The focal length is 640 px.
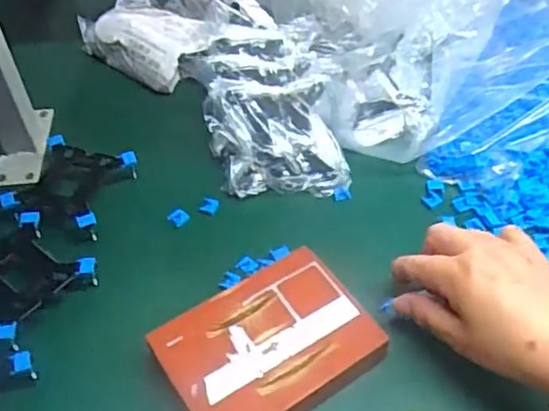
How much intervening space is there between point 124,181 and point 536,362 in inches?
14.54

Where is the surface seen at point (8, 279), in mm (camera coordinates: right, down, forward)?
(-204, 57, 496)

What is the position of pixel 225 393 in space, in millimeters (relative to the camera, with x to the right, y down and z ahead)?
(-32, 123, 417)

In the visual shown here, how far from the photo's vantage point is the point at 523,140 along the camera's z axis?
569 millimetres

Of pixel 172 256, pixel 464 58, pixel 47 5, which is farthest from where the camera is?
pixel 47 5

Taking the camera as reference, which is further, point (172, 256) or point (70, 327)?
point (172, 256)

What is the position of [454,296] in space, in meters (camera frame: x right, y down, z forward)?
(0.115, 0.058, 0.403)

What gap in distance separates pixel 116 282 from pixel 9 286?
78 millimetres

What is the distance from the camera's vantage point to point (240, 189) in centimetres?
56.3

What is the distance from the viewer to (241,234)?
552 millimetres

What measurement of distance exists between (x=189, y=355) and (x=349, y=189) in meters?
0.210

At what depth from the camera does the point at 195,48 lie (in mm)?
676

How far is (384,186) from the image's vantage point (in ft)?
1.837

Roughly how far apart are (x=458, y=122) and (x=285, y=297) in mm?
245

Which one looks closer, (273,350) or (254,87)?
(273,350)

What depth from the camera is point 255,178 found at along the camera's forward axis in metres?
0.562

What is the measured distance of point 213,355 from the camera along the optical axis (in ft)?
1.431

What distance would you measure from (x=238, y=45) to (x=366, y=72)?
0.424 feet

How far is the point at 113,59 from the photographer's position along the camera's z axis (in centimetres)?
69.2

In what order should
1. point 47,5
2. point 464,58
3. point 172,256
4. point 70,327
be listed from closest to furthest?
1. point 70,327
2. point 172,256
3. point 464,58
4. point 47,5

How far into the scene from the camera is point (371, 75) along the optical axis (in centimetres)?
63.1

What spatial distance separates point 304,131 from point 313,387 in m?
0.232

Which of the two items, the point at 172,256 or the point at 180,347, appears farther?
the point at 172,256
